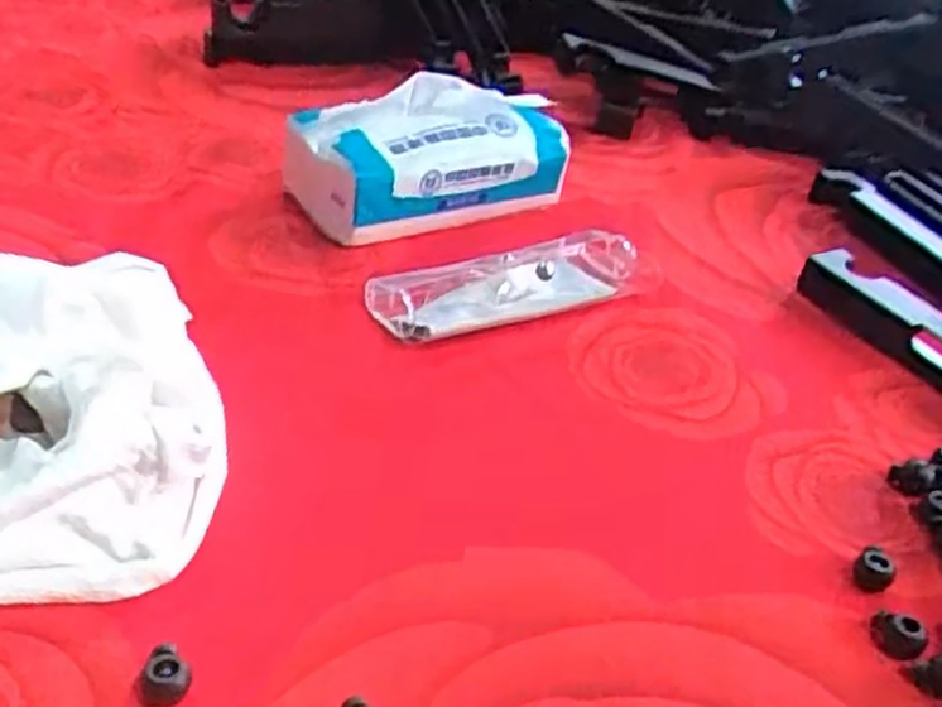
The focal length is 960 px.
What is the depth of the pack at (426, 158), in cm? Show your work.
Endpoints: (284, 189), (561, 124)
Real size ≈ 17.5 cm
Size in the image = √((561 − 284)² + (189 − 124)²) = 285 px
Distance from the camera = focal length × real size / size in the image = 960 × 17.5 / 285 = 58.9 cm
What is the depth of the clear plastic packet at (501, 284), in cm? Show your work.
Endpoints: (368, 313), (637, 253)
Real size ≈ 15.1 cm
Size in the image = √((637 − 368)² + (313 − 253)²) = 276 px
Distance from the camera = focal length × real size / size in the image = 960 × 15.1 / 276 = 52.5 cm
